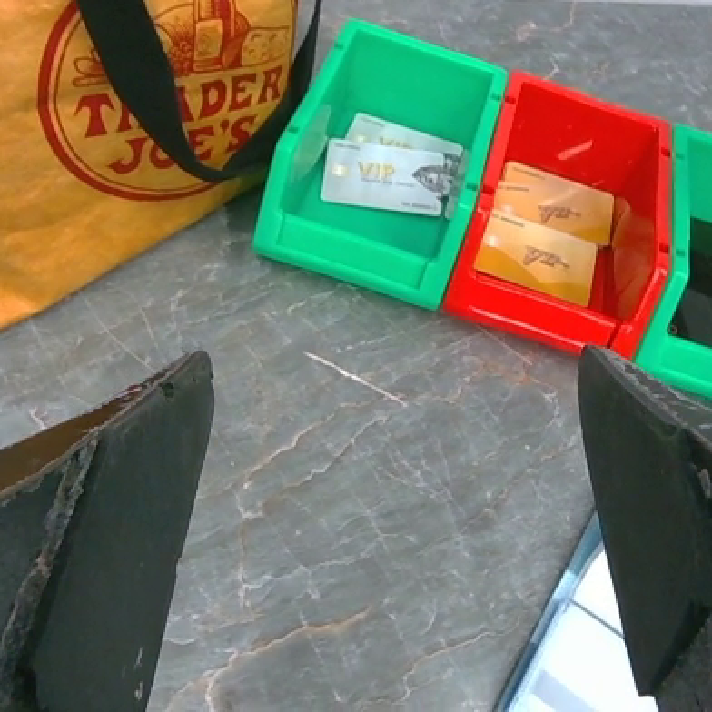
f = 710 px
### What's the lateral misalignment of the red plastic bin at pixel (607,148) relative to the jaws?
It's 152 millimetres right.

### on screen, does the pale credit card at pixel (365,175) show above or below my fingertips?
The pale credit card at pixel (365,175) appears above the fingertips in the picture.

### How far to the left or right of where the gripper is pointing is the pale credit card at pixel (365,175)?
It comes to 23 millimetres left.

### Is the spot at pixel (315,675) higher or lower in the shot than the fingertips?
The spot at pixel (315,675) is lower in the shot.

